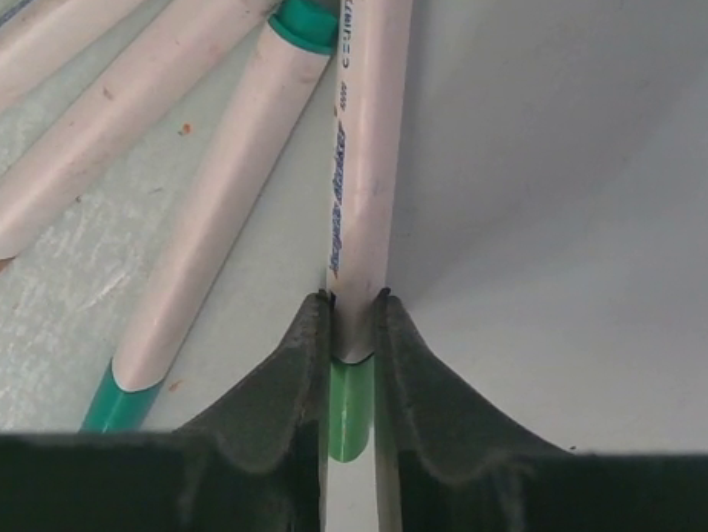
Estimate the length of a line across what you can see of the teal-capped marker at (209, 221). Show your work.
Actual size ≈ 1.2 cm
Edges: (183, 208), (237, 235)
Size in the image = sqrt((237 - 183)^2 + (235 - 208)^2) = 60 px
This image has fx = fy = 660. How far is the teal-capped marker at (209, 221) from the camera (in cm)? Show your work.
Distance from the camera = focal length * actual size / size in the image = 660 * 1.2 / 60 = 13.2 cm
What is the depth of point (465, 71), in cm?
12.8
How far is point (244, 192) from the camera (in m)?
0.134
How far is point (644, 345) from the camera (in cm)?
15.8
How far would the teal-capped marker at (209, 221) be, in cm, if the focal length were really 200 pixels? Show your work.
Distance from the camera = focal length * actual size / size in the image = 200 * 1.2 / 60 = 4.0 cm
